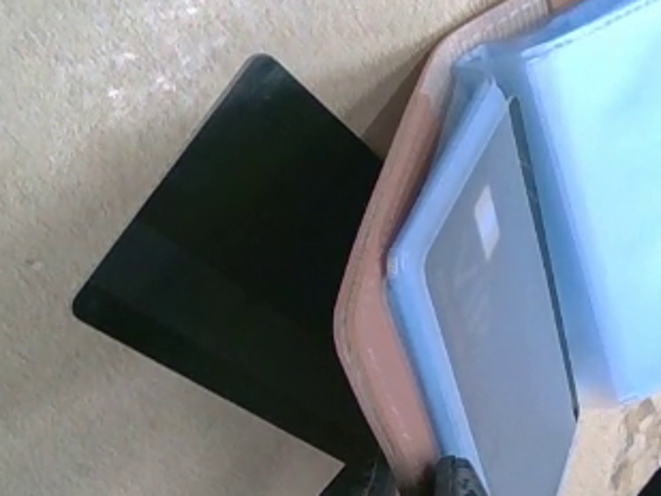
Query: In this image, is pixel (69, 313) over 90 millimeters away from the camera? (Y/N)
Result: Y
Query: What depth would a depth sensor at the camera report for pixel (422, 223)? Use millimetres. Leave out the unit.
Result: 139
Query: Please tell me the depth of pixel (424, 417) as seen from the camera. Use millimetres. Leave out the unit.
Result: 144
